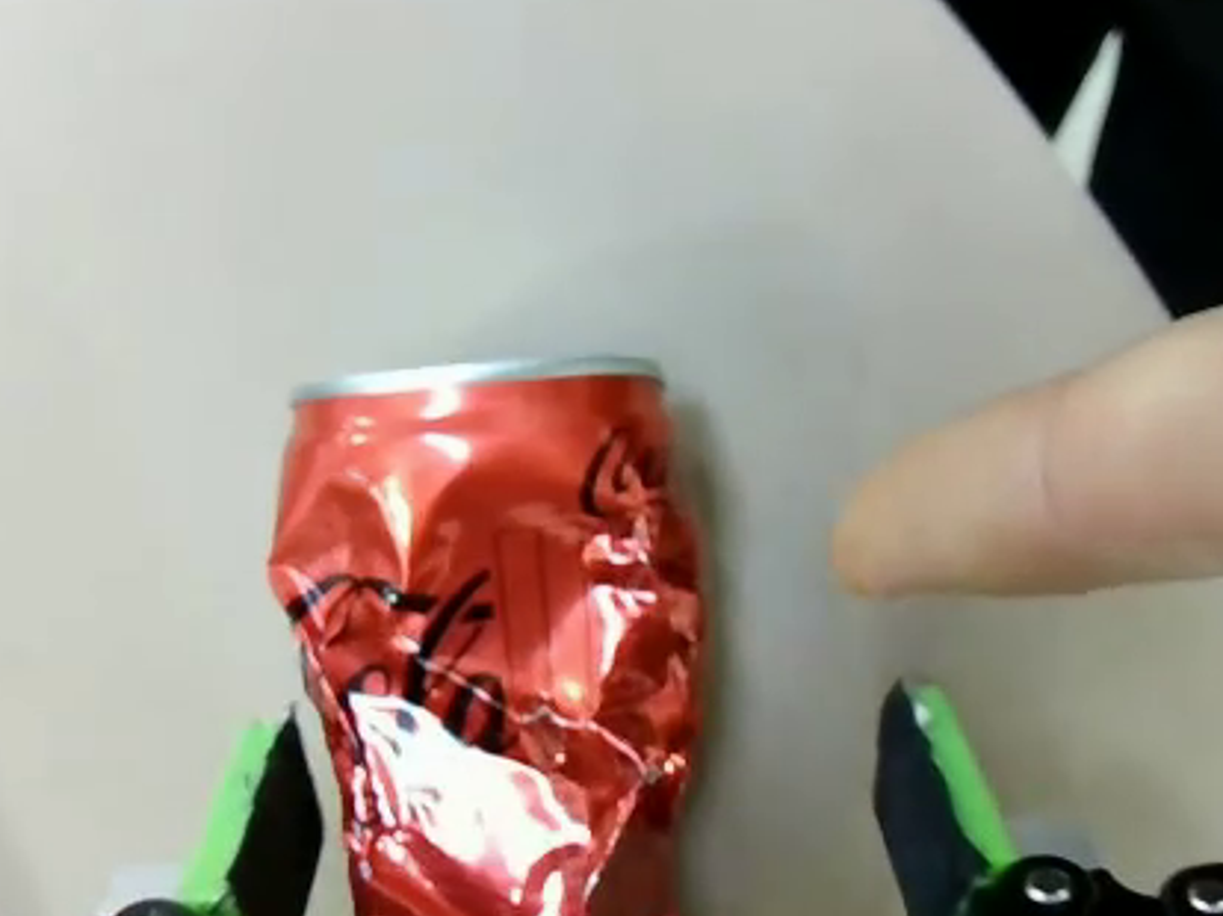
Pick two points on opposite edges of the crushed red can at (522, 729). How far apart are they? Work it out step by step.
Real size ≈ 4.6 cm
Opposite edges: (330, 751), (703, 710)
Apparent size = sqrt((703 - 330)^2 + (751 - 710)^2) = 375 px
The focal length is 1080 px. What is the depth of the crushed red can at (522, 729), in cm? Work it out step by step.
Depth = focal length * real size / apparent size = 1080 * 4.6 / 375 = 13.2 cm
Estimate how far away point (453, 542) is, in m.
0.12
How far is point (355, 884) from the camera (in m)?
0.13
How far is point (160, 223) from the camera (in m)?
0.18
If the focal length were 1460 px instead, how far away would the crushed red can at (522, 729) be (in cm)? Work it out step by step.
Depth = focal length * real size / apparent size = 1460 * 4.6 / 375 = 17.9 cm
